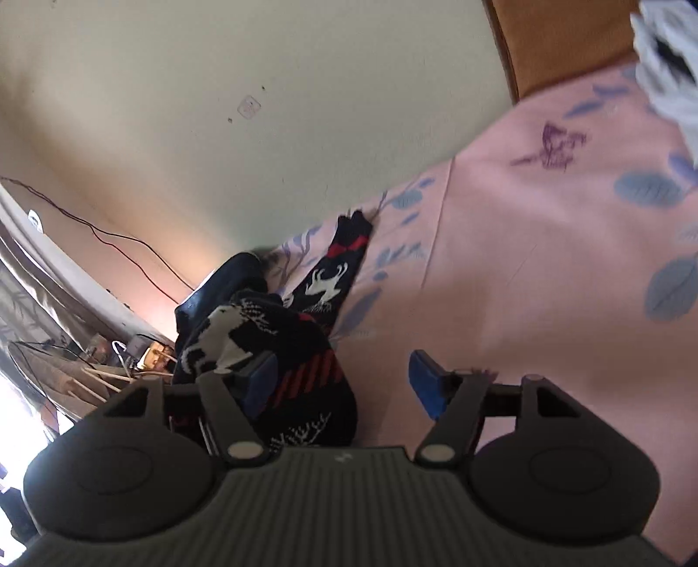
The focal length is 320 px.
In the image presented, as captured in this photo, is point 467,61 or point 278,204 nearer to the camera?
point 467,61

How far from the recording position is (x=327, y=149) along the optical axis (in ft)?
1.274

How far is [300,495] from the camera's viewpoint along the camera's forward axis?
0.043 metres

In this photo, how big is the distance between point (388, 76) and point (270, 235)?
0.294 metres

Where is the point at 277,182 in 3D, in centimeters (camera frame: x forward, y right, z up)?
(43.1, -8.5, 13.5)

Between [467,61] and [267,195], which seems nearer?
[467,61]

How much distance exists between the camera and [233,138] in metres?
0.407

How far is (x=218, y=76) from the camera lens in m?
0.347

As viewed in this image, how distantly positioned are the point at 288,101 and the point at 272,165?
0.304 ft

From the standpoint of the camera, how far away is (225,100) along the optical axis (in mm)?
375

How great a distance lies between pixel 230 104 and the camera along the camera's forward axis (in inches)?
14.94

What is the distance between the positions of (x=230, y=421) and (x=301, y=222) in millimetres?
414

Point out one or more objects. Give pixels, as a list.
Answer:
- white cloth (660, 81)

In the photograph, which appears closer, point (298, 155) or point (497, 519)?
point (497, 519)

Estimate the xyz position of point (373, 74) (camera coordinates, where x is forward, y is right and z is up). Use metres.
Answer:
(0.329, 0.044, 0.248)

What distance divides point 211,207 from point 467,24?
0.461 meters

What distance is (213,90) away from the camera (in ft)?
1.183

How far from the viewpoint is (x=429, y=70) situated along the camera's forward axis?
12.21 inches
